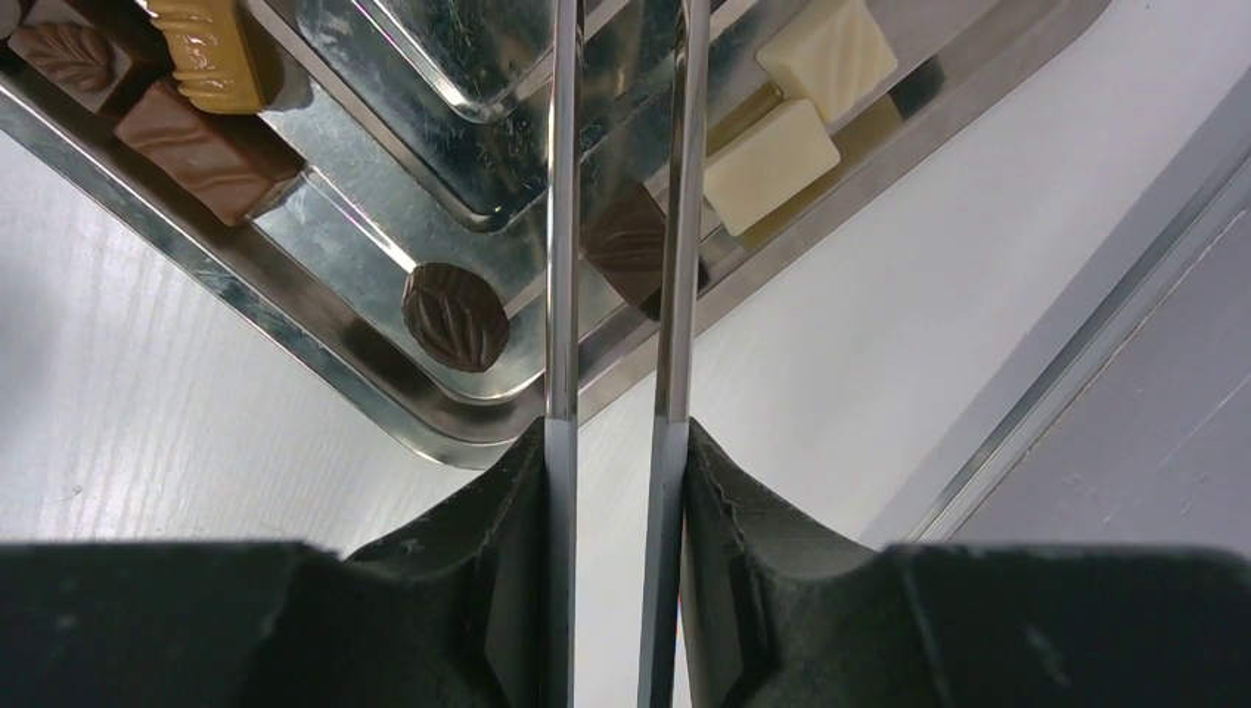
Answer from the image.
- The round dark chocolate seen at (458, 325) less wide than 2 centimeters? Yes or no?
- No.
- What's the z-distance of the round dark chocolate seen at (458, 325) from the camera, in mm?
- 186 millimeters.
